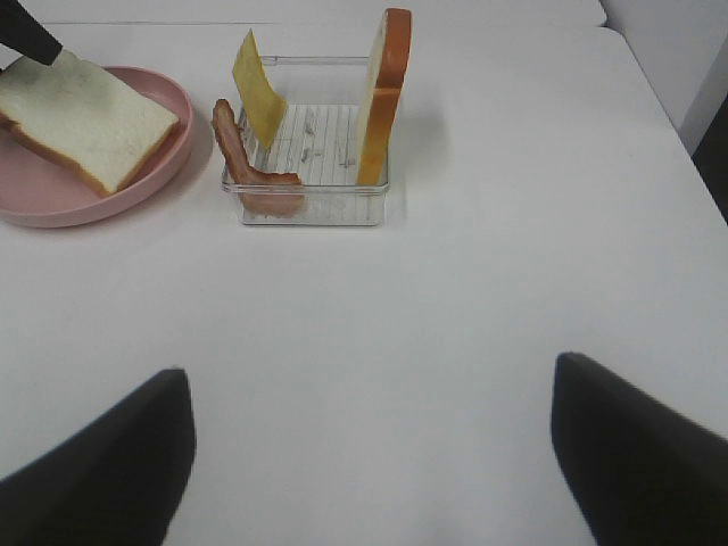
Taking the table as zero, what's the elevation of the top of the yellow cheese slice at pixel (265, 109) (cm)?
8.3 cm
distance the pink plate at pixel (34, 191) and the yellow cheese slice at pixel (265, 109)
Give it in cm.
21.4 cm
